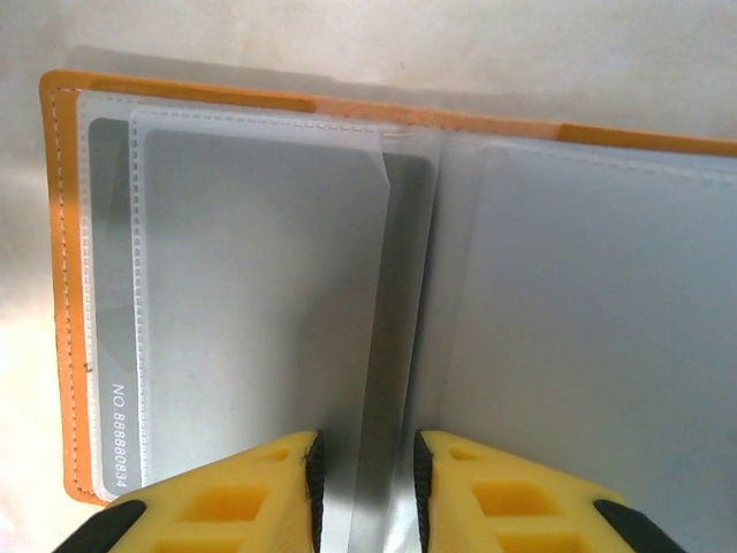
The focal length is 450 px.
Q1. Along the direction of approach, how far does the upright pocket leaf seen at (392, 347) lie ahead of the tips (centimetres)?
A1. 0.6

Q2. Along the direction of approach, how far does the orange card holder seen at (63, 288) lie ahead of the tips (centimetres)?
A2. 2.8

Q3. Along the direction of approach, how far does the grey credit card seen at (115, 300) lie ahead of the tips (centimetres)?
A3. 2.1

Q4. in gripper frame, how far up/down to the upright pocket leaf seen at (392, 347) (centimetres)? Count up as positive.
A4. +2.2

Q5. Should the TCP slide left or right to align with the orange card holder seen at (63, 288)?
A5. left

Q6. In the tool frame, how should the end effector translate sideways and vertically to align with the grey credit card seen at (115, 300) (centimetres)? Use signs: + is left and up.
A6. [+5.7, +2.5]

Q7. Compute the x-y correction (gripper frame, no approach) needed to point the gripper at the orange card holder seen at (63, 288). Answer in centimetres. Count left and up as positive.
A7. [+7.3, +2.4]

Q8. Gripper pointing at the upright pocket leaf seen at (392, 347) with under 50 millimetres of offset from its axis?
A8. Yes.

